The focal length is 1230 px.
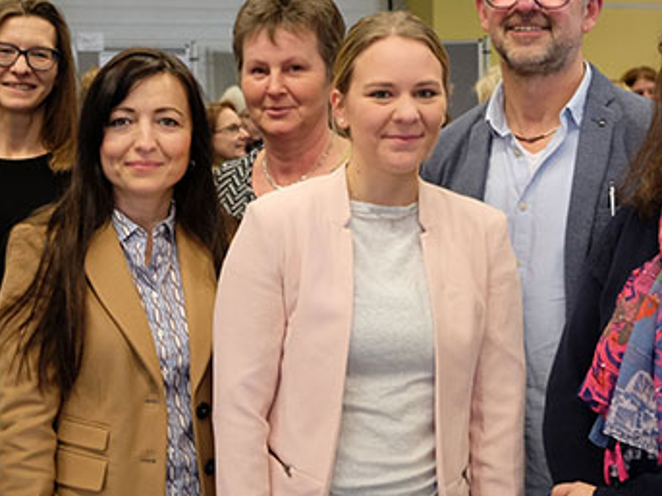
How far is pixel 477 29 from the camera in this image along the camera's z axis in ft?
33.3

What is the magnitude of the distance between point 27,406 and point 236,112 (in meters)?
4.08

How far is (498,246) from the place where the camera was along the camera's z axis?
2.14 meters

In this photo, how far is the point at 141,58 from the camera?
2.12m

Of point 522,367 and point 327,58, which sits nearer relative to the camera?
point 522,367

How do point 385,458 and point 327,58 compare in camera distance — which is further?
point 327,58

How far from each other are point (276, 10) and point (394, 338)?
94 cm

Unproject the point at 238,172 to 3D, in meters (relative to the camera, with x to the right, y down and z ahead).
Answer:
(-0.22, -0.18, 2.90)

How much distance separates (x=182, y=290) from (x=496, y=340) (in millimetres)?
542

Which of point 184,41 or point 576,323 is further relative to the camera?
point 184,41

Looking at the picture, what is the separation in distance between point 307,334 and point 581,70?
0.94 meters

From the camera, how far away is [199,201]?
7.26ft

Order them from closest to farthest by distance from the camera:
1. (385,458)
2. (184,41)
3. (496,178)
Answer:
(385,458)
(496,178)
(184,41)

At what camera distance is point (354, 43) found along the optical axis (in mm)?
2100

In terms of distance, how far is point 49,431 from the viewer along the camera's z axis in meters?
2.03

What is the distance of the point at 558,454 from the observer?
203cm

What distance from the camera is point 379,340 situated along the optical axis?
2.00 meters

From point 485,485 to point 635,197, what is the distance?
529 mm

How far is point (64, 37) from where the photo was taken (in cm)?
289

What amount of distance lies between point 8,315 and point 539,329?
3.31 ft

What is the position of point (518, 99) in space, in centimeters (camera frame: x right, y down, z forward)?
(37, -30, 258)

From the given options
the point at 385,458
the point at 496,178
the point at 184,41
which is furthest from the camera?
the point at 184,41

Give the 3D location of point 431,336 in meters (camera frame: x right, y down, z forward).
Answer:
(0.16, 0.14, 2.02)
